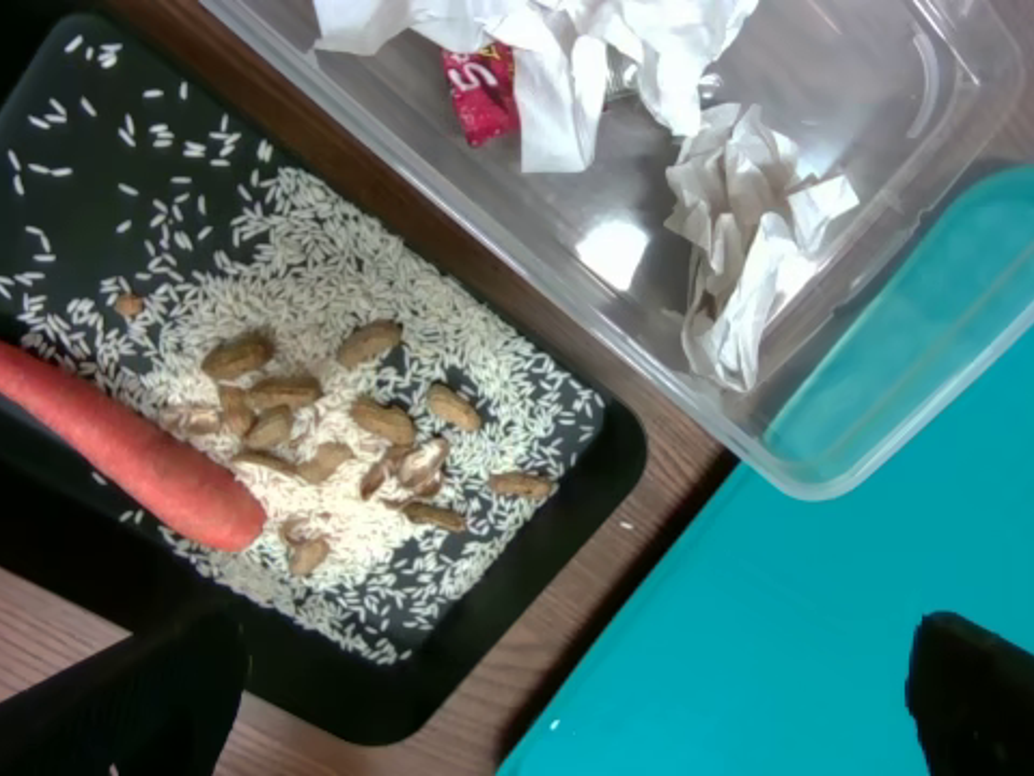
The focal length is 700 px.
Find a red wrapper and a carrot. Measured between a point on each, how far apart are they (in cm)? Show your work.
Red wrapper: pixel (479, 72), depth ≈ 22.4 cm
Carrot: pixel (169, 475), depth ≈ 26.8 cm
Offset in the image plane ≈ 18.5 cm
Depth offset = 26.8 − 22.4 = 4.4 cm
Total distance = √(offset in the image plane² + depth offset²) = √(18.5² + 4.4²) = 19.0 cm
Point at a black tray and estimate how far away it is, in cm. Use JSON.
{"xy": [14, 509], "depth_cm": 27.1}
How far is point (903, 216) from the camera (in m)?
0.29
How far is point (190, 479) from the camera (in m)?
0.27
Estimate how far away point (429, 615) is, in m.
0.33
